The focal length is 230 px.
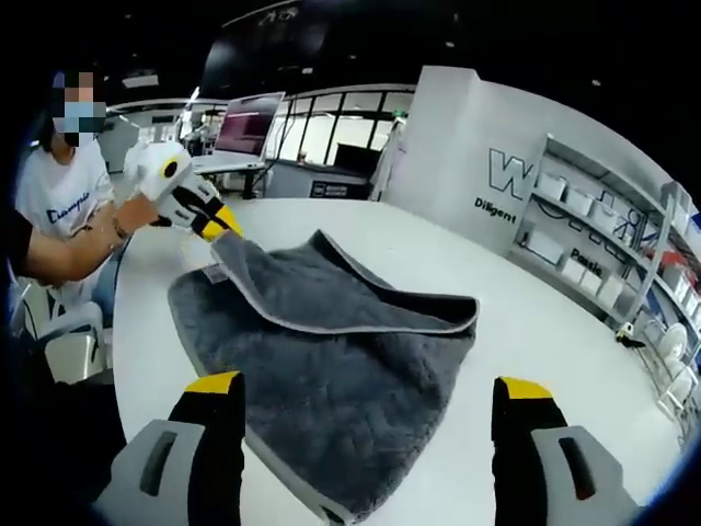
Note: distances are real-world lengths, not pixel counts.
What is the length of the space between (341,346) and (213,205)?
0.813 feet

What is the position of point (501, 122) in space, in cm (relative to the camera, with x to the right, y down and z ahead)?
(158.9, -172.5, 187.5)

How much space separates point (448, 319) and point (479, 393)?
10.7 cm

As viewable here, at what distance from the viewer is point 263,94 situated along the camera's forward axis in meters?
0.56

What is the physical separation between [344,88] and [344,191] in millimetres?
2812

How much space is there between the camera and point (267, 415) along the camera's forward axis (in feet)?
0.48

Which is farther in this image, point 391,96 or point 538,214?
point 391,96

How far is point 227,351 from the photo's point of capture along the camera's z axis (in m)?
0.19

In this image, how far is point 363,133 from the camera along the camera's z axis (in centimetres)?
352.1

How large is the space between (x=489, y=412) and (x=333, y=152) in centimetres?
457.4

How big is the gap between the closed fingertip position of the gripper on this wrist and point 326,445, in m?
0.08

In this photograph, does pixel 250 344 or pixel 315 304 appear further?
pixel 315 304

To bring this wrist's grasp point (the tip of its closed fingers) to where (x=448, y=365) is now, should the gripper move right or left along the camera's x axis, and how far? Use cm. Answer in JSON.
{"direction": "right", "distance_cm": 8.3}

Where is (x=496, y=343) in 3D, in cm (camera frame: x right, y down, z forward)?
(22.5, 11.7, 32.8)

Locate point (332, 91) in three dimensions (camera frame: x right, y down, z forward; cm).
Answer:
(-60.0, -370.2, 363.5)

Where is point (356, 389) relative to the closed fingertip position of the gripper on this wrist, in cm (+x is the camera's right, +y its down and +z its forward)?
(-1.6, 4.9, 6.2)

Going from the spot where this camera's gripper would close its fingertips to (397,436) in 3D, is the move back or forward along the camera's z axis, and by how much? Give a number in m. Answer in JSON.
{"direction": "forward", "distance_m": 0.023}

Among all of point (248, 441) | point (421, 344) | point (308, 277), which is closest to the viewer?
point (248, 441)

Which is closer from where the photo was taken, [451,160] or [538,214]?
[538,214]

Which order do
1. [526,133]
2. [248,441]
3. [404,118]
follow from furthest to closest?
[404,118]
[526,133]
[248,441]

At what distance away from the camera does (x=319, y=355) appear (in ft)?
0.71

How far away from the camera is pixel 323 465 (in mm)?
121

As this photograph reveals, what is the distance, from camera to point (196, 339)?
19.2 cm

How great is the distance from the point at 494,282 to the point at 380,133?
3.59 meters

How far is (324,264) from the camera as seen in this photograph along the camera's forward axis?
39.7cm

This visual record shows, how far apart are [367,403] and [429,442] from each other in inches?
2.88

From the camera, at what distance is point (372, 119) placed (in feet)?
10.97
